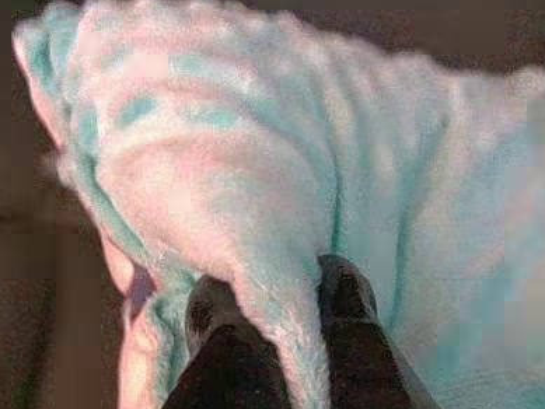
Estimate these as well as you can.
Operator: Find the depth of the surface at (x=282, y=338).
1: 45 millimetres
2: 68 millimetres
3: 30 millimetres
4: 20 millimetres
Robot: 2
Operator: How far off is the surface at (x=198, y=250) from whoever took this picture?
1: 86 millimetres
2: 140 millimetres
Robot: 1
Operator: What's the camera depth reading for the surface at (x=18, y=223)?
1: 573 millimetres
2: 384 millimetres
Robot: 2
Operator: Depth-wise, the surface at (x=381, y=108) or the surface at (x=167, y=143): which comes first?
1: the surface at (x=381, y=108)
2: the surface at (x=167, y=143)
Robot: 2
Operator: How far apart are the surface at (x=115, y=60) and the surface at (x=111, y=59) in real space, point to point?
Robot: 2 millimetres.
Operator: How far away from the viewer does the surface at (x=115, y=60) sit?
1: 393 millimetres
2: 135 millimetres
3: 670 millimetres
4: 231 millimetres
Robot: 2
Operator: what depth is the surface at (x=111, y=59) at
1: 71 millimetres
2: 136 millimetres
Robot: 2
